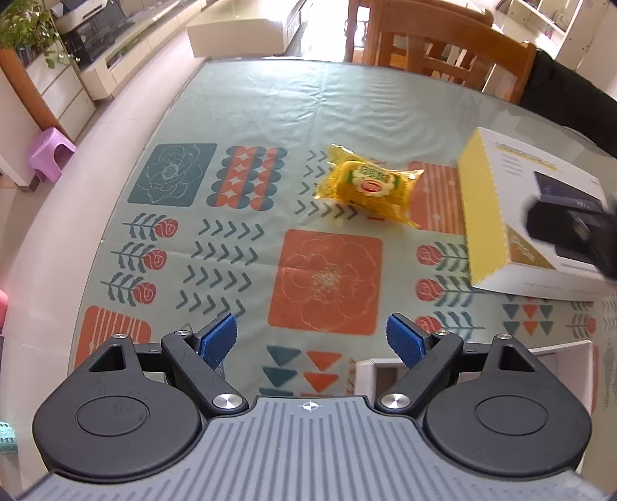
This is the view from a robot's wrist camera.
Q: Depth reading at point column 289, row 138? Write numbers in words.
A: thirty-five centimetres
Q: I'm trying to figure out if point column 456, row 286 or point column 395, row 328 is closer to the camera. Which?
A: point column 395, row 328
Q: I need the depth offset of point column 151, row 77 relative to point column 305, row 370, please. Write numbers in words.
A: one hundred forty-four centimetres
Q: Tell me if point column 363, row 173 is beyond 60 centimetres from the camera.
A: no
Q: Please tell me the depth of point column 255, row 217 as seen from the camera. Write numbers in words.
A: thirty centimetres
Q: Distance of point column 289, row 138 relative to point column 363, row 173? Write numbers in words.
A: thirteen centimetres
